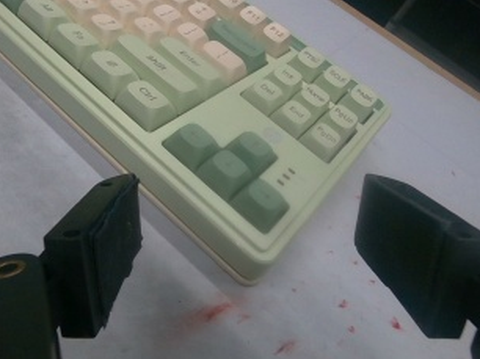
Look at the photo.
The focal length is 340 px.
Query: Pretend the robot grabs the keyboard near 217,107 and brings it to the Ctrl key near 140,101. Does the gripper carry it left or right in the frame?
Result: Left
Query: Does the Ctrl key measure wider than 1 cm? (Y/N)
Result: Y
